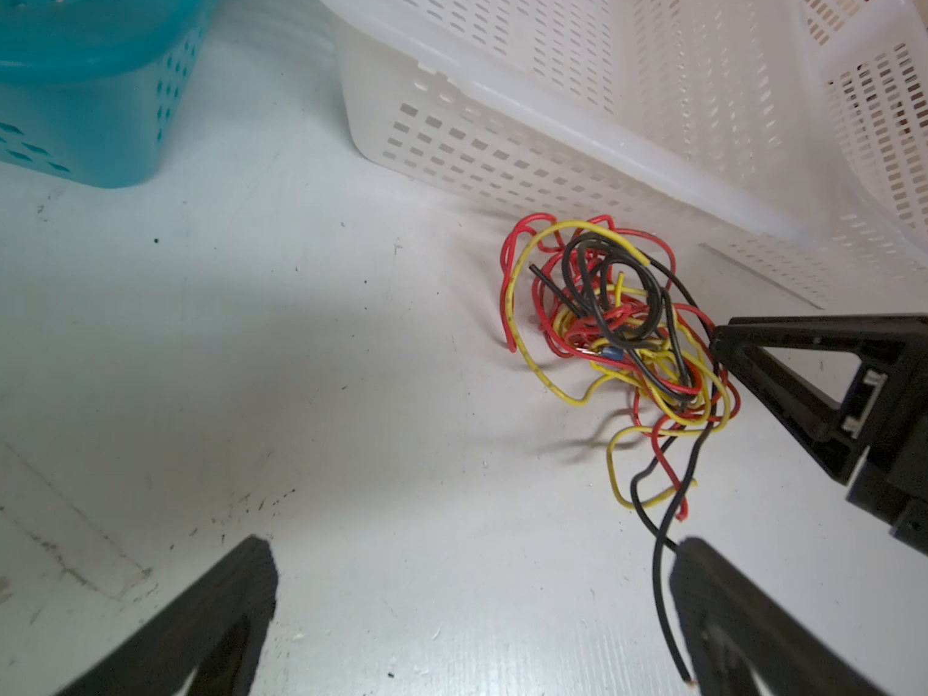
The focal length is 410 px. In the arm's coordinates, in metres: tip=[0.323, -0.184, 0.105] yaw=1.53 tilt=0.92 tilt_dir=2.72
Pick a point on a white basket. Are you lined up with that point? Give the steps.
White basket: at (588, 124)
Going straight down, the gripper lands at: (374, 535)
Offset right in the picture ≈ 0.034 m
Offset up in the picture ≈ 0.121 m
Picture right, in the arm's axes = (cos(yaw), sin(yaw)) = (cos(1.53), sin(1.53)) = (0.041, 0.999)
Picture up, in the arm's axes = (-sin(yaw), cos(yaw)) = (-0.999, 0.041)
Move = offset right × picture right + offset up × picture up = 0.034 × (0.041, 0.999) + 0.121 × (-0.999, 0.041) = (-0.119, 0.039) m
Target = tip + move = (0.323, -0.184) + (-0.119, 0.039) = (0.204, -0.145) m
Distance to move = √((-0.119)² + 0.039²) = 0.125 m
Lined up (within 0.02 m)? 0.125 ≥ 0.02, so no
